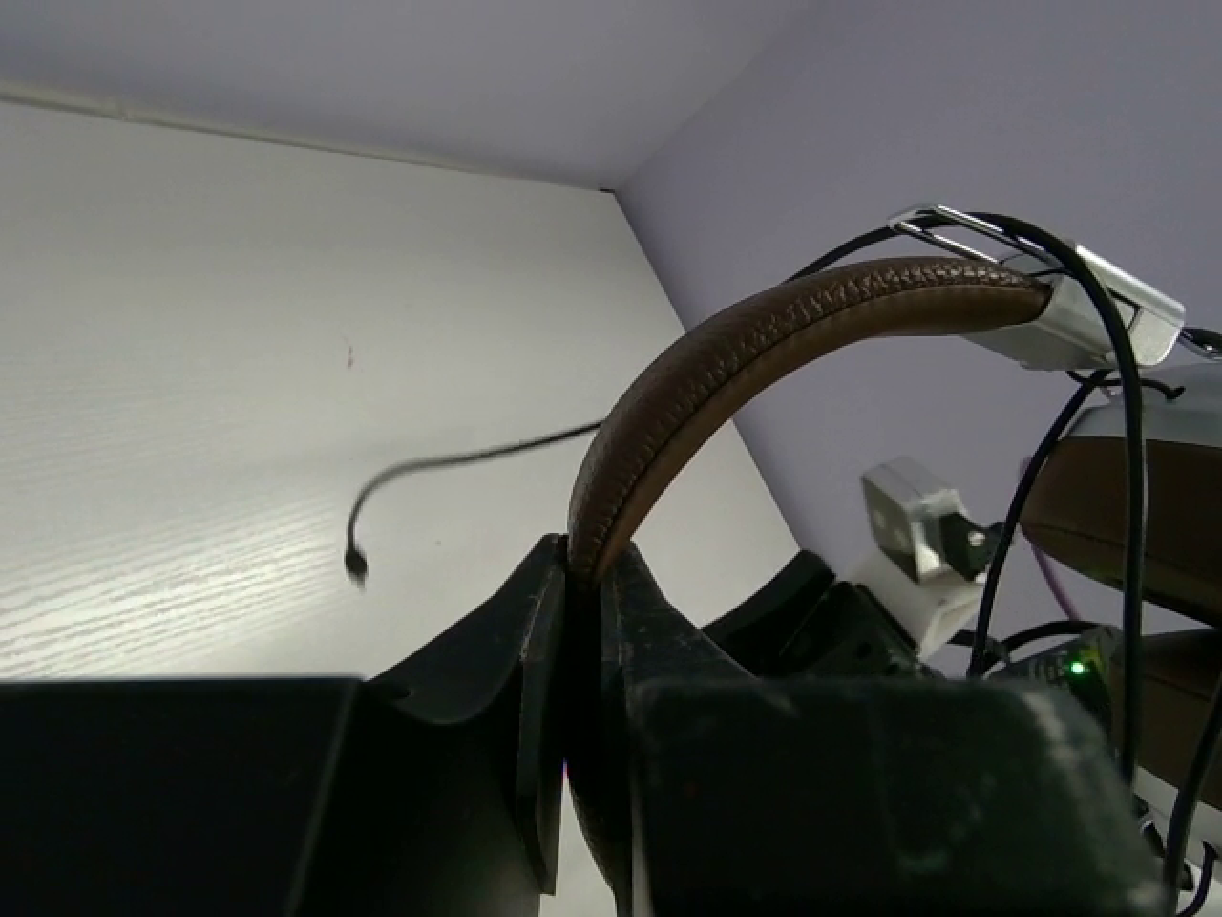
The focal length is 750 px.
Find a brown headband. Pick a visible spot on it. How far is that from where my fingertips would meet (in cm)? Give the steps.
Where the fingertips would meet: at (587, 550), depth ≈ 14.9 cm
Brown headband: at (892, 297), depth ≈ 12.3 cm
Ahead = object depth − fingertip depth = 12.3 − 14.9 = -2.6 cm
Right of the fingertips ≈ 5.1 cm
Down from the fingertips ≈ -4.5 cm
Straight-line distance = √(ahead² + right² + down²) = √((-2.6)² + 5.1² + (-4.5)²) = 7.3 cm
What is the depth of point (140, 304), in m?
0.441
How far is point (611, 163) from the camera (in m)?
0.864
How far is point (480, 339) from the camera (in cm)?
63.2
